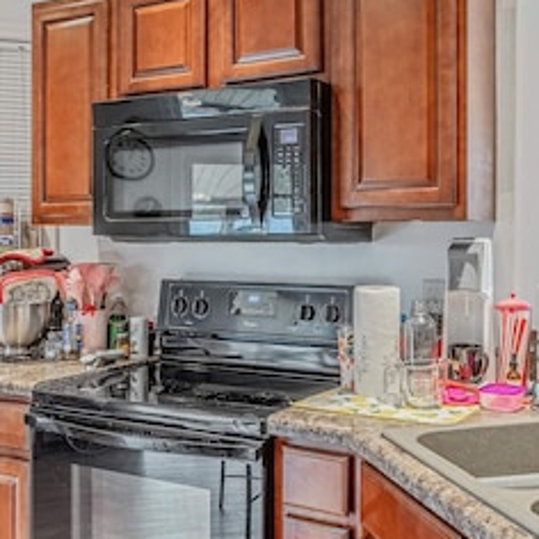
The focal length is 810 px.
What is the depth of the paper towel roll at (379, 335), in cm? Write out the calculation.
Endpoints: (376, 284), (376, 399)
Physical span: about 28.2 cm
Span in the image = 399 - 284 = 115 px
Distance from the camera = focal length * physical span / span in the image = 810 * 28.2 / 115 = 198.6 cm
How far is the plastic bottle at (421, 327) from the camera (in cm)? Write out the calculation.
Endpoints: (420, 299), (422, 361)
Physical span: about 15.5 cm
Span in the image = sqrt((422 - 420)^2 + (361 - 299)^2) = 62 px
Distance from the camera = focal length * physical span / span in the image = 810 * 15.5 / 62 = 202.5 cm
